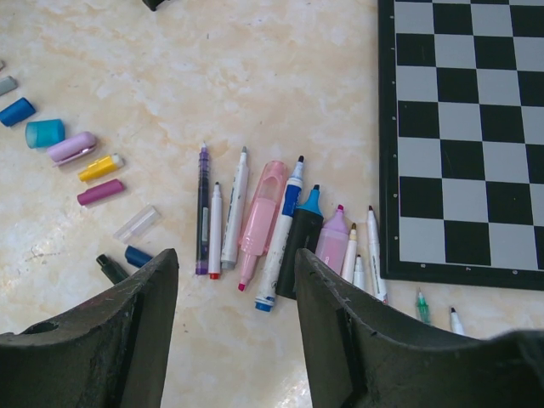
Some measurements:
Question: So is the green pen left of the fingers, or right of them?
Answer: The answer is right.

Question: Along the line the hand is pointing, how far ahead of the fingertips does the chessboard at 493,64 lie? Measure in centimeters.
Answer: The chessboard: 23.2 cm.

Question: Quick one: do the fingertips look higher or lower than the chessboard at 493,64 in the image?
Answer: The fingertips are lower in the image.

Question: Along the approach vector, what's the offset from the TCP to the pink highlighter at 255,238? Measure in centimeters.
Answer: 10.0 cm ahead.

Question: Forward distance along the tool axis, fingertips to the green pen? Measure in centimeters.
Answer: 4.8 cm along the approach axis.

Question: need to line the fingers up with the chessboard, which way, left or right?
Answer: I'd say right.

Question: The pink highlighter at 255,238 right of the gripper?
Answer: Yes.

